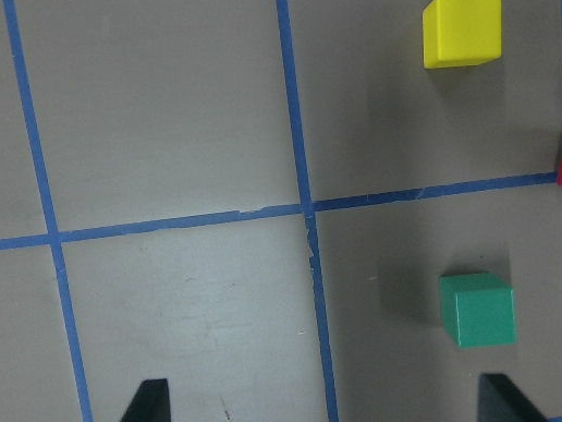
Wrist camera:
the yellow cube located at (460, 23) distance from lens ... 0.390 m.
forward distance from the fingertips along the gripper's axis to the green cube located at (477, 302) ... 0.259 m.
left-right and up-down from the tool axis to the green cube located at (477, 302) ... 0.150 m right, 0.053 m down.
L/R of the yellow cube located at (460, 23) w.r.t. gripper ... Right.
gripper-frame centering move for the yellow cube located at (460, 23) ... 0.124 m right, 0.171 m up.
